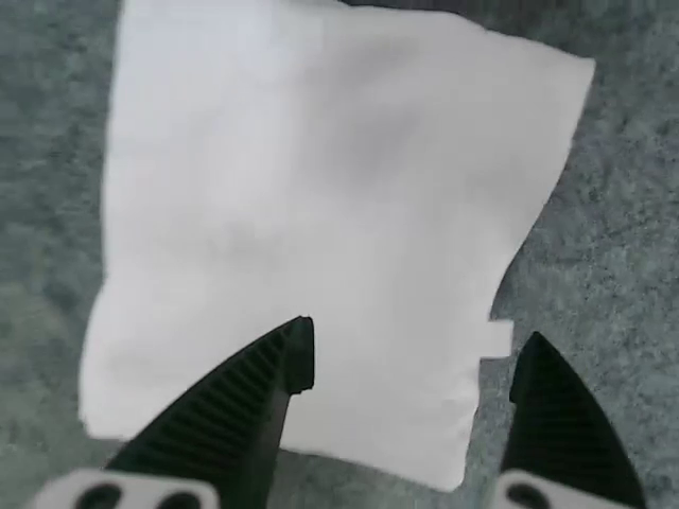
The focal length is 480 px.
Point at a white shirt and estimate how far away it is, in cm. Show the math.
Position in the image: (318, 211)
Edge pixels: (101, 200), (510, 262)
Size in pixels = sqrt((510 - 101)^2 + (262 - 200)^2) = 414 px
Real size: about 15.3 cm
Distance from the camera = focal length * real size / size in pixels = 480 * 15.3 / 414 = 17.7 cm
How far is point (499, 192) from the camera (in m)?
0.175
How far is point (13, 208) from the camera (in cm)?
17.4
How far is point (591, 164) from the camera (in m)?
0.174
